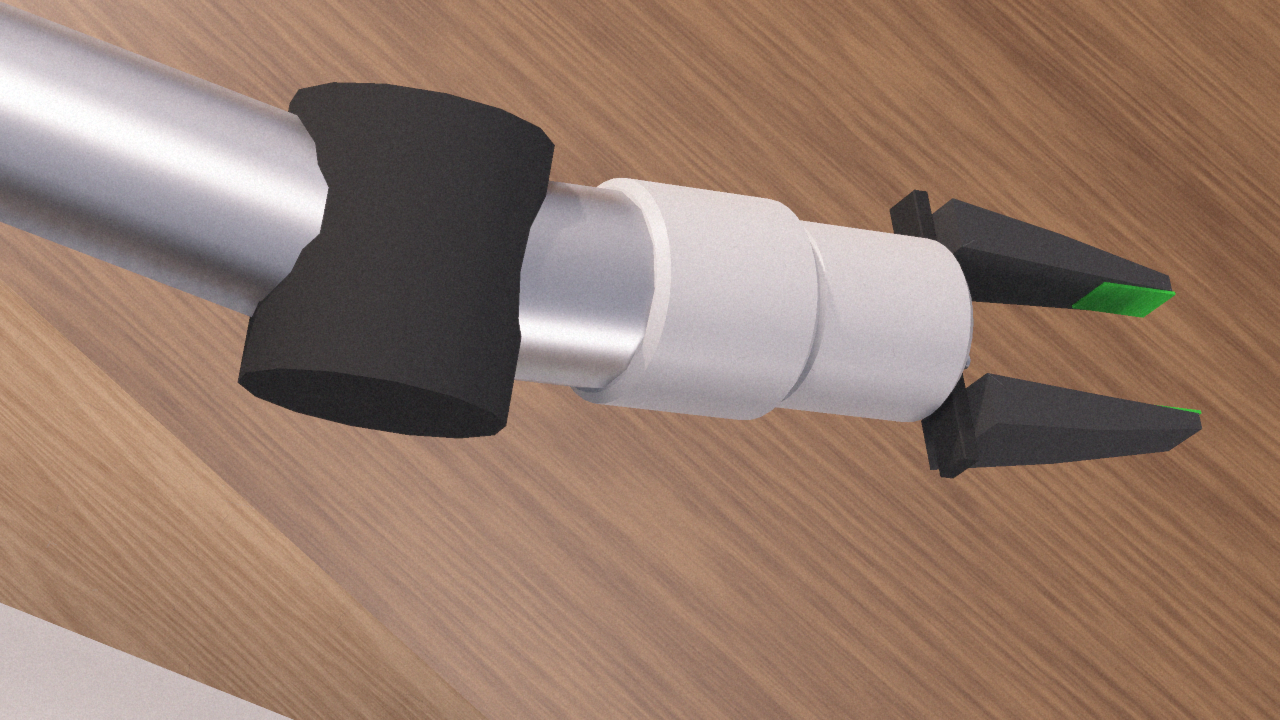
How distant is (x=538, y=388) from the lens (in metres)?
2.46

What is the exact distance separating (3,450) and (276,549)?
111mm

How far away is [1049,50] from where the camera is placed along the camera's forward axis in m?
2.51

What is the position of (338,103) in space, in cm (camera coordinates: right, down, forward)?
(-8.6, -7.3, 126.7)

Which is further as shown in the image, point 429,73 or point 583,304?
point 429,73

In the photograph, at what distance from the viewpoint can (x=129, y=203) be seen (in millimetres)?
1257

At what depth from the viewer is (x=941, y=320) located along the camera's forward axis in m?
1.36

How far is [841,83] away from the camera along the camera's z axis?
2501mm

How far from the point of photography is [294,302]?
125.6cm

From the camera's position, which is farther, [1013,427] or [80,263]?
[80,263]

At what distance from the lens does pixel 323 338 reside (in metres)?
1.25

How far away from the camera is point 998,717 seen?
2427 millimetres

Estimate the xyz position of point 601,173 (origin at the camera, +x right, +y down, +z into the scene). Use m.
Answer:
(-0.022, -0.105, 2.488)

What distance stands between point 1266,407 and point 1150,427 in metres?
1.07

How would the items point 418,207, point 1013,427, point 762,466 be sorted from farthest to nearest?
point 762,466 → point 1013,427 → point 418,207

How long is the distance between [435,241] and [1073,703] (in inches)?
48.49

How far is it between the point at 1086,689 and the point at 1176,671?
51mm

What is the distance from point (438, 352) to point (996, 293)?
0.25 metres

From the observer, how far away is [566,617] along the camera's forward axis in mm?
2435

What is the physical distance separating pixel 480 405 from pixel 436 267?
4.1 cm

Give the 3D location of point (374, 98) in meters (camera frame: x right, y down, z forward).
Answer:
(-0.076, -0.074, 1.262)

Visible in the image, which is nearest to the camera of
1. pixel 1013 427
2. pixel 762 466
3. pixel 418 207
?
pixel 418 207
